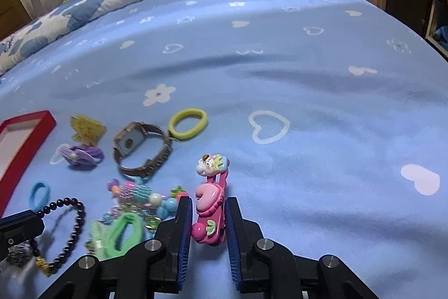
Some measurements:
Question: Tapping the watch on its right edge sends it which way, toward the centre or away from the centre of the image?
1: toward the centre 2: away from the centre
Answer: 2: away from the centre

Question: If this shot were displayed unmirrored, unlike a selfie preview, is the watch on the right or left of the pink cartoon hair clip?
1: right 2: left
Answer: 2: left

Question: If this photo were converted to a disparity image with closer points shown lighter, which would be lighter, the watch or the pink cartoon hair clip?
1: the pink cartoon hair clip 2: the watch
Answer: 1: the pink cartoon hair clip

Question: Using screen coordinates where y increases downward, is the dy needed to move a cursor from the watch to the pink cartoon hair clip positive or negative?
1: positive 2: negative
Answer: 1: positive

